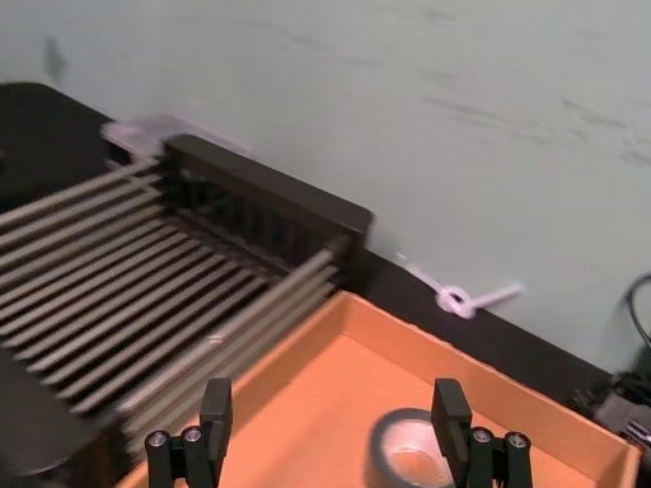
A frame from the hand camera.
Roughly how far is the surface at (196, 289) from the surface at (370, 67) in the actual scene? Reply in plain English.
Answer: The distance is about 22.9 cm.
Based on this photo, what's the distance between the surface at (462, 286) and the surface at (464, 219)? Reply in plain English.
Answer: ~6.4 cm
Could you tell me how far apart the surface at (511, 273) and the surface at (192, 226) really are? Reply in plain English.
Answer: Close to 28.4 cm.
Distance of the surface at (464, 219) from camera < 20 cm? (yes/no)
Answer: no
